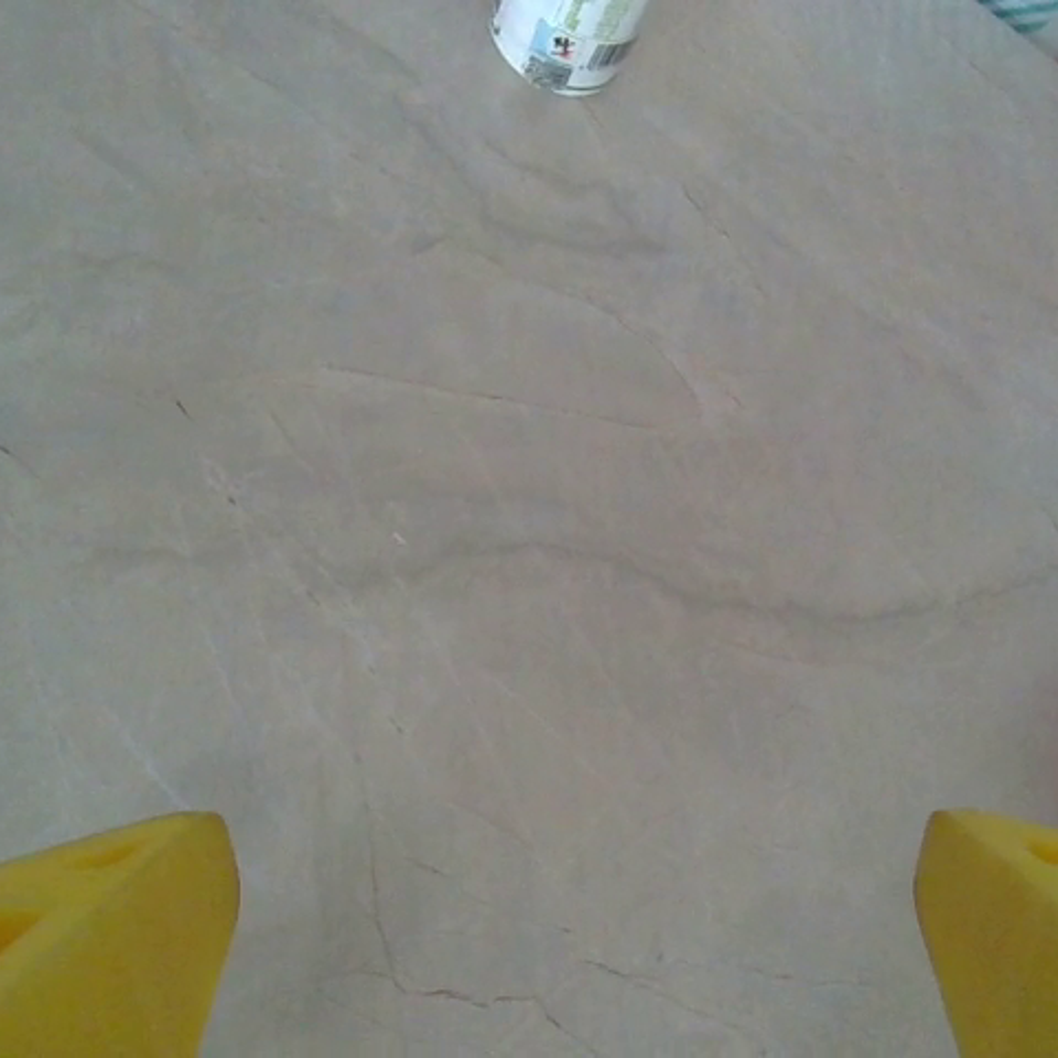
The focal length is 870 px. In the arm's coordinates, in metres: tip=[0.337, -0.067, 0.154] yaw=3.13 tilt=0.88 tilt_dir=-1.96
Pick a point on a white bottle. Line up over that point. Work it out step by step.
White bottle: pixel (569, 45)
Where the gripper would land: (350, 851)
Offset right in the picture ~ 0.046 m
Offset up in the picture ~ 0.244 m
Picture right, in the arm's axes = (cos(yaw), sin(yaw)) = (cos(3.13), sin(3.13)) = (-1.000, 0.012)
Picture up, in the arm's axes = (-sin(yaw), cos(yaw)) = (-0.012, -1.000)
Move = offset right * picture right + offset up * picture up = 0.046 * (-1.000, 0.012) + 0.244 * (-0.012, -1.000) = (-0.049, -0.243) m
Goal = tip + move = (0.337, -0.067) + (-0.049, -0.243) = (0.288, -0.310) m
Length of the move = sqrt((-0.049)**2 + (-0.243)**2) = 0.248 m
Lined up already (within 0.02 m)? 0.248 >= 0.02, so no
